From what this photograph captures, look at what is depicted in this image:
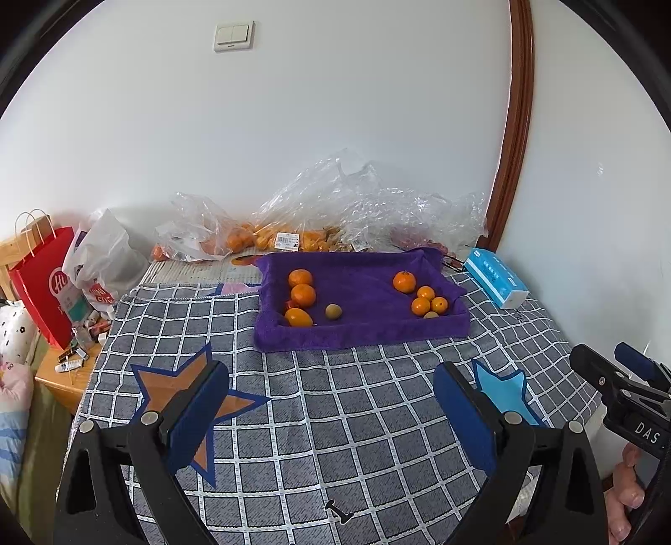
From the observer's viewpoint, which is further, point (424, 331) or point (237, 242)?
point (237, 242)

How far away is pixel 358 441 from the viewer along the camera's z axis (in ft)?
0.814

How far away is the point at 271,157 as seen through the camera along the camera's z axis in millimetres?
535

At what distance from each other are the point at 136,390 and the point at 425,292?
488 mm

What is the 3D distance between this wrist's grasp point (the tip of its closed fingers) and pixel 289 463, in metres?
0.174

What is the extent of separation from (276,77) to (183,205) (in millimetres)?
359

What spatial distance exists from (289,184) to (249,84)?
272 mm

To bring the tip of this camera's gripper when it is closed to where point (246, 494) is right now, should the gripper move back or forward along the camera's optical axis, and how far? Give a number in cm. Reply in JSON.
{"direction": "forward", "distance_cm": 5.6}

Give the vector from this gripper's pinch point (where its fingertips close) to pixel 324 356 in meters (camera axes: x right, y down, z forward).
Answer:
(-0.008, 0.054, 0.218)

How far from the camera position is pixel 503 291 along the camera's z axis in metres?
0.457

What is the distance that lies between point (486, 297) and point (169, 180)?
0.793m

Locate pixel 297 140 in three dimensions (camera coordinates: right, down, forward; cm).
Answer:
(-7.7, -35.2, 52.4)

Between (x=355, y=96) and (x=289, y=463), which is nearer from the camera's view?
(x=289, y=463)

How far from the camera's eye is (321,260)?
508mm

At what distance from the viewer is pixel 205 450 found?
215 mm

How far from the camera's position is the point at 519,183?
23.24 inches

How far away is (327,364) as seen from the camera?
1.115 feet

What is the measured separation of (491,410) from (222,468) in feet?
0.844

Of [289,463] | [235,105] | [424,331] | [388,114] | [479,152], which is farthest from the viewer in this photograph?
[479,152]

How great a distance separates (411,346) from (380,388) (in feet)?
0.323

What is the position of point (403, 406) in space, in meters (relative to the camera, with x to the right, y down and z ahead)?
(0.091, 0.143, 0.292)

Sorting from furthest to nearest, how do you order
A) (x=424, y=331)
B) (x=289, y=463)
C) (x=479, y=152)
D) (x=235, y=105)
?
(x=479, y=152) > (x=235, y=105) > (x=424, y=331) > (x=289, y=463)

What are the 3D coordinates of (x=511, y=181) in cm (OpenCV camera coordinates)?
(56.3, -34.3, 60.4)

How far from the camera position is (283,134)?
509 mm

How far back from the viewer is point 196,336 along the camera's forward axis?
1.136ft

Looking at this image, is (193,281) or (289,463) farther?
(193,281)

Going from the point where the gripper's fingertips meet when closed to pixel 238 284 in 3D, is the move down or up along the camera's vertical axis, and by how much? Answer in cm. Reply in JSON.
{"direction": "up", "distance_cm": 4.9}
